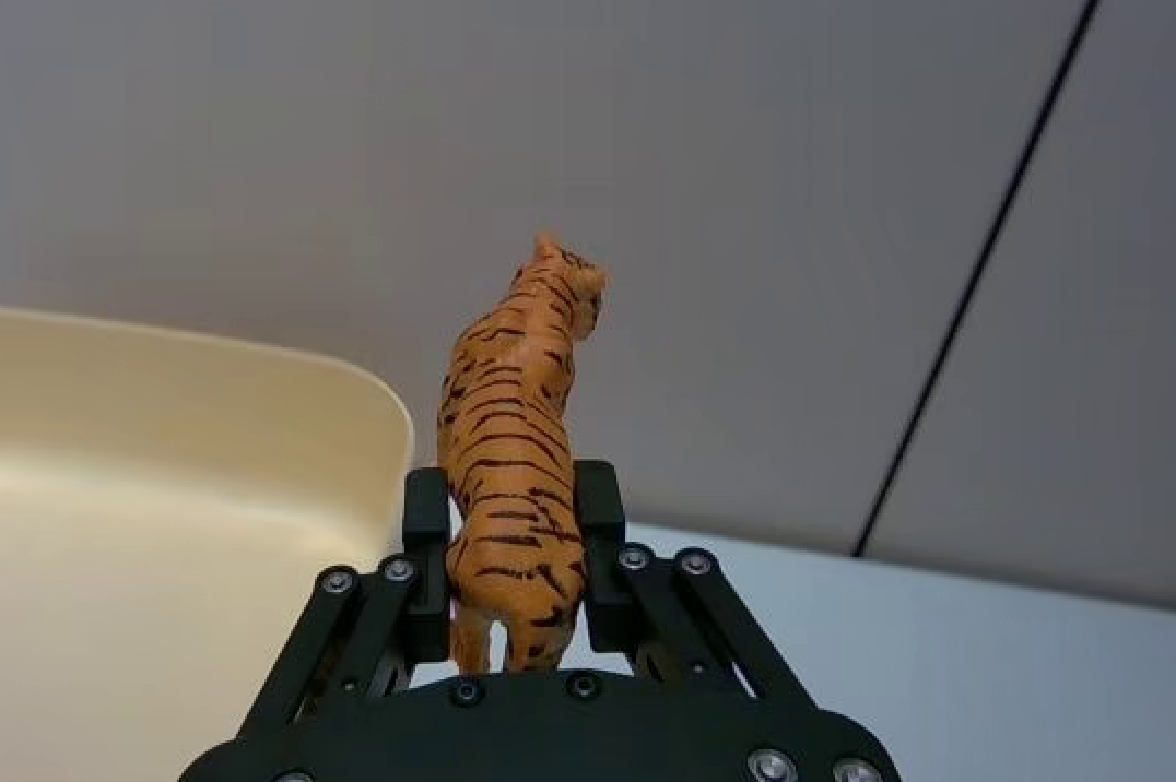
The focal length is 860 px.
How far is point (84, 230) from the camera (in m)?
0.381
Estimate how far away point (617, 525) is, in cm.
15.7
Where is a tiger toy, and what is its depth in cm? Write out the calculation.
Pixel: (519, 422)
Opposite edges: (437, 449), (570, 459)
Size in the image = √((570 − 437)² + (459 − 449)²) = 133 px
True size ≈ 2.6 cm
Distance = focal length × true size / size in the image = 860 × 2.6 / 133 = 16.8 cm
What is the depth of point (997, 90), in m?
0.312
